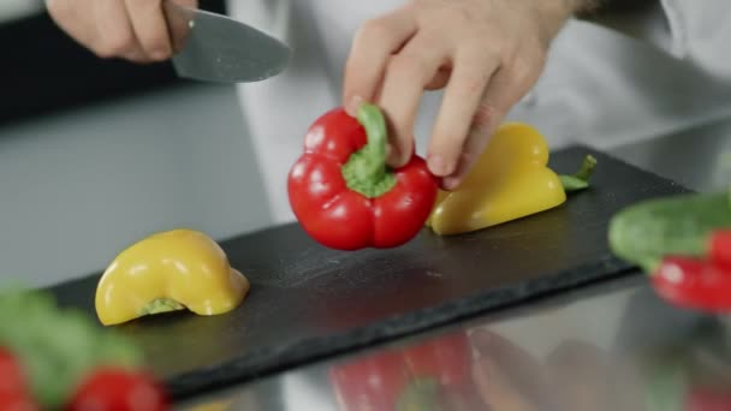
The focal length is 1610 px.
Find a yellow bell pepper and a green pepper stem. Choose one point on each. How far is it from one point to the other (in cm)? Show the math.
Yellow bell pepper: pixel (505, 184), depth: about 90.4 cm
Green pepper stem: pixel (369, 156), depth: about 82.9 cm
Gap across the image: about 7.8 cm
Depth gap = 90.4 - 82.9 = 7.5 cm
Distance = sqrt(gap across the image^2 + depth gap^2) = sqrt(7.8^2 + 7.5^2) = 10.8 cm
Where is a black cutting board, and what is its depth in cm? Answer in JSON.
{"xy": [384, 286], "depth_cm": 81.9}
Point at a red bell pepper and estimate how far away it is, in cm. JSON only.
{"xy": [357, 185], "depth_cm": 84.3}
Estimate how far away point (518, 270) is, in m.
0.800
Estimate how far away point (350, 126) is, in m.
0.838
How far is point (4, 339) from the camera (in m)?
0.601
